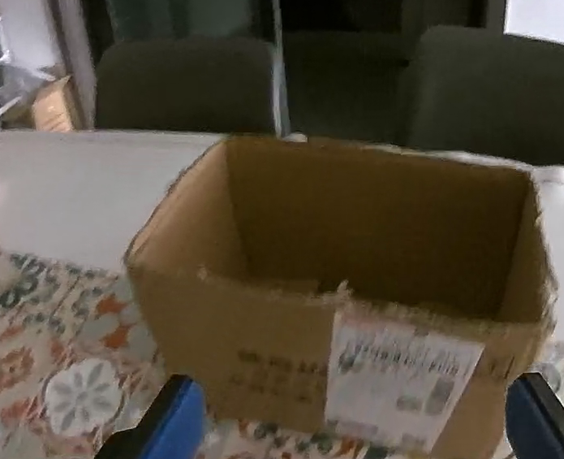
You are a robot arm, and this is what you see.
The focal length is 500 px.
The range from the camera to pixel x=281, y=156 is 372 millimeters.
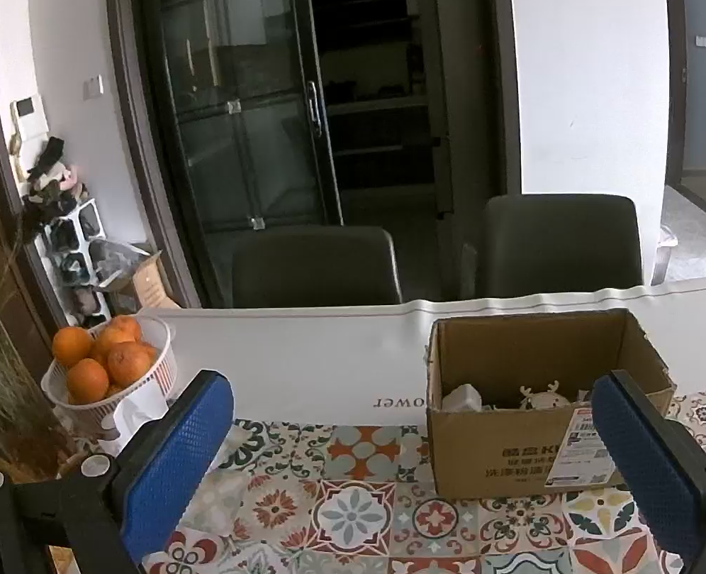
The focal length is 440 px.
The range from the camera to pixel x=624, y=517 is 353 millimeters.
